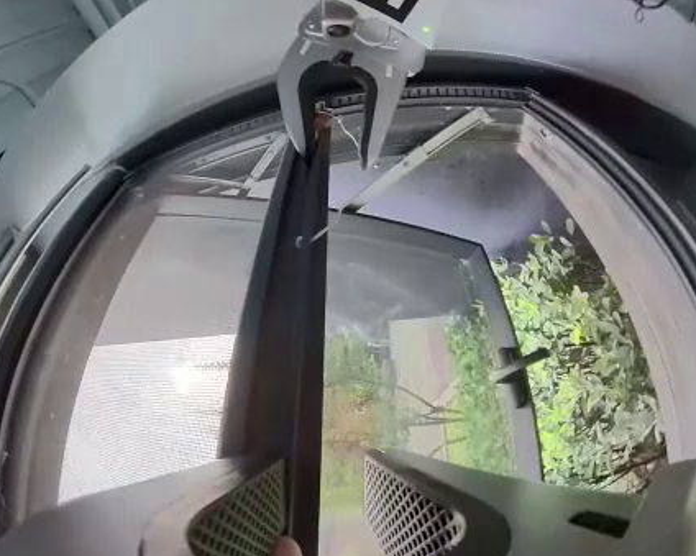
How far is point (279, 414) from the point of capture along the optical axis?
4.07 inches

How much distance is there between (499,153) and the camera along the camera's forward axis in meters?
0.457

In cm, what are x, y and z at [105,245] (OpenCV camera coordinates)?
(-40.1, -7.6, 31.8)

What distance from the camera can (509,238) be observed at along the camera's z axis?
2.071 ft

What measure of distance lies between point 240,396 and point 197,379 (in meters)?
0.255

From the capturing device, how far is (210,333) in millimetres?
341

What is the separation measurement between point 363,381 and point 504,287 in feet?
1.696

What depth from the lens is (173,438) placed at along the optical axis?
0.231 meters

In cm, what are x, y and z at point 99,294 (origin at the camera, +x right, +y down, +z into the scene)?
(-40.1, 0.6, 29.7)

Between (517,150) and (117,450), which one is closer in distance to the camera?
(117,450)

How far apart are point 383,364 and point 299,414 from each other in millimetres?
303

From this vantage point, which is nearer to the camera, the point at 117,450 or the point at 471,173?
the point at 117,450

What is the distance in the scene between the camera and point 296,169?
21.6 cm

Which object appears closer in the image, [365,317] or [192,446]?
[192,446]

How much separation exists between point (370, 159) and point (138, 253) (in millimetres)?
452

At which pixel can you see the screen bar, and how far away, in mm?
[284,317], 130 mm

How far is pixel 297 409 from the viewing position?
0.347ft

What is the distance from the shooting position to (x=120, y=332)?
0.978 ft
